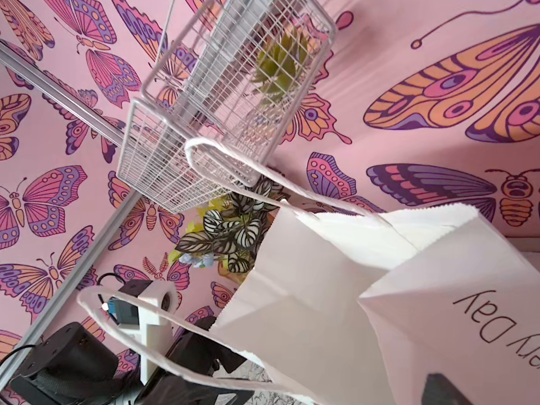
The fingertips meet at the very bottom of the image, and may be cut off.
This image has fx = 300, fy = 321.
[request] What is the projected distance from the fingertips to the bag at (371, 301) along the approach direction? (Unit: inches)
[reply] 2.3 in
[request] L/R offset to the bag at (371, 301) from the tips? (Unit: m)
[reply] right: 0.034 m
